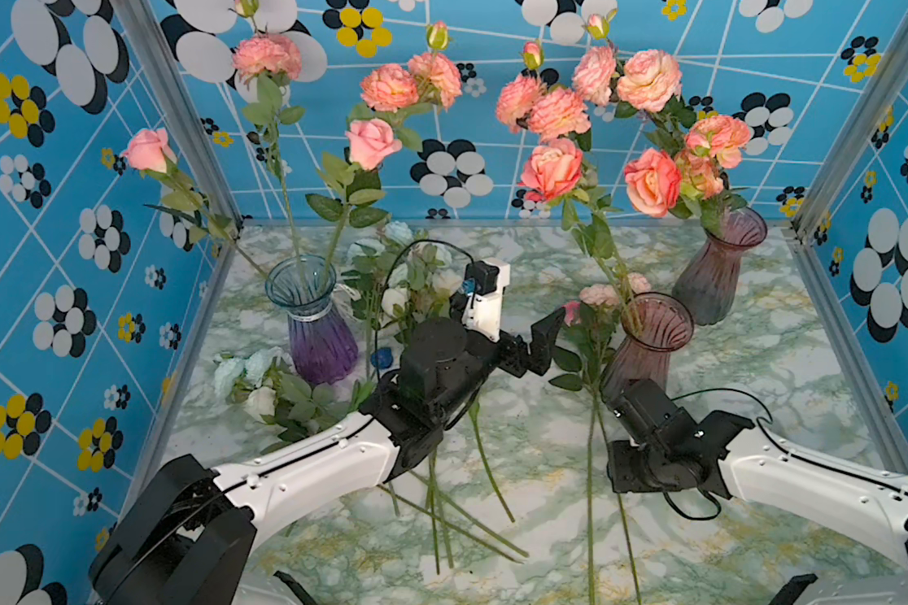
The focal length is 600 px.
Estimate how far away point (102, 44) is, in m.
0.871
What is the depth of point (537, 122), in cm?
72.4
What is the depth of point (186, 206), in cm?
76.9
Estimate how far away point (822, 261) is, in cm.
121.3
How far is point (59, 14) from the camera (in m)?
0.769
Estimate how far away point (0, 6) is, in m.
0.690
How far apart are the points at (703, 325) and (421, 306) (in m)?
0.500
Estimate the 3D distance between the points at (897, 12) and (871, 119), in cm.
17.4
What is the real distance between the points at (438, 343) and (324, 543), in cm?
42.3
